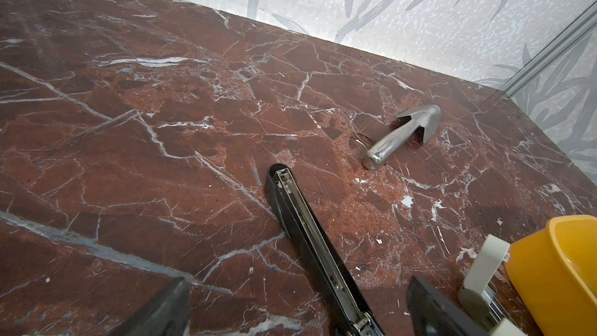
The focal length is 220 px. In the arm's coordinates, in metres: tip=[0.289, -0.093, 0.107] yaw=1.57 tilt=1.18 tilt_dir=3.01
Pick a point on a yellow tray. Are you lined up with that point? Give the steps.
Yellow tray: pixel (560, 264)
Where the gripper would land if lowered straight down: (257, 322)
Gap right in the image ~ 0.280 m
Gap up in the image ~ 0.043 m
Image right, in the arm's axes = (cos(yaw), sin(yaw)) = (cos(1.57), sin(1.57)) = (0.001, 1.000)
Image up, in the arm's axes = (-sin(yaw), cos(yaw)) = (-1.000, 0.001)
Move = gap right * image right + gap up * image up = 0.280 * (0.001, 1.000) + 0.043 * (-1.000, 0.001) = (-0.043, 0.280) m
Target = tip + move = (0.289, -0.093) + (-0.043, 0.280) = (0.246, 0.187) m
Distance to move = sqrt((-0.043)**2 + 0.280**2) = 0.283 m
Lined up (within 0.02 m)? 0.283 >= 0.02, so no
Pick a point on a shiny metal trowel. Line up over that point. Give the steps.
Shiny metal trowel: pixel (420, 117)
Where the gripper would land if lowered straight down: (257, 322)
Gap right in the image ~ 0.235 m
Gap up in the image ~ 0.263 m
Image right, in the arm's axes = (cos(yaw), sin(yaw)) = (cos(1.57), sin(1.57)) = (0.001, 1.000)
Image up, in the arm's axes = (-sin(yaw), cos(yaw)) = (-1.000, 0.001)
Move = gap right * image right + gap up * image up = 0.235 * (0.001, 1.000) + 0.263 * (-1.000, 0.001) = (-0.263, 0.235) m
Target = tip + move = (0.289, -0.093) + (-0.263, 0.235) = (0.026, 0.142) m
Distance to move = sqrt((-0.263)**2 + 0.235**2) = 0.353 m
Already lined up (within 0.02 m)? 0.353 >= 0.02, so no
